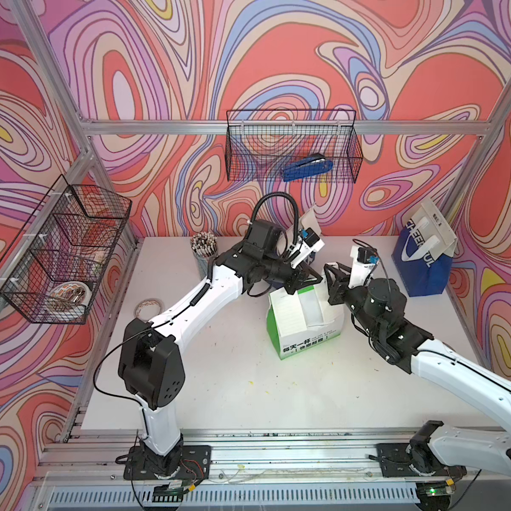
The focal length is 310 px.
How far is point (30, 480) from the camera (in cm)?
72.9
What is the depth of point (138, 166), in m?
1.015
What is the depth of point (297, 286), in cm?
72.9
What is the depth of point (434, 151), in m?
0.993
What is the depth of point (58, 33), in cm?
74.2
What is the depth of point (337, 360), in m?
0.916
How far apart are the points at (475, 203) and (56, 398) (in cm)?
137.5
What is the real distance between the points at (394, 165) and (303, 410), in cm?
81.3
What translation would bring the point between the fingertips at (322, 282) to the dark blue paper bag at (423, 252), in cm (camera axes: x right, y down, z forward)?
33.6, -8.3, 17.7
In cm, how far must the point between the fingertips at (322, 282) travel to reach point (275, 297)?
12.3
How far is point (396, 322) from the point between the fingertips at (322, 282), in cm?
20.8
